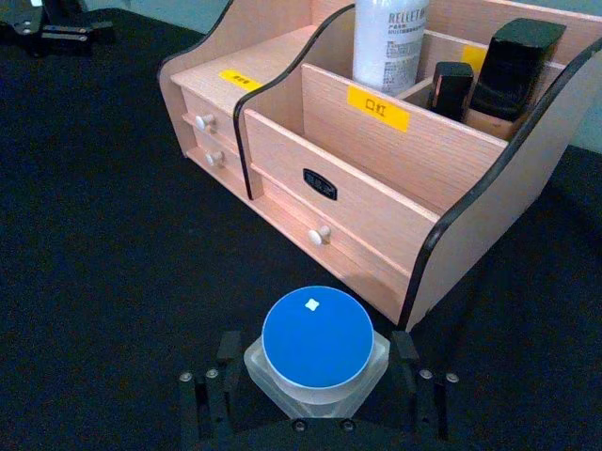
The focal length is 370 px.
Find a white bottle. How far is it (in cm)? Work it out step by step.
Pixel: (389, 25)
Endpoints: (355, 45), (420, 48)
Apparent span = √((420 - 355)² + (48 - 45)²) = 65 px
True span ≈ 4.2 cm
Distance = focal length · true span / apparent span = 370 · 4.2 / 65 = 23.9 cm
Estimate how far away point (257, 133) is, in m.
0.263
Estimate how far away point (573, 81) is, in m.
0.185
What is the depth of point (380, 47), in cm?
23.1
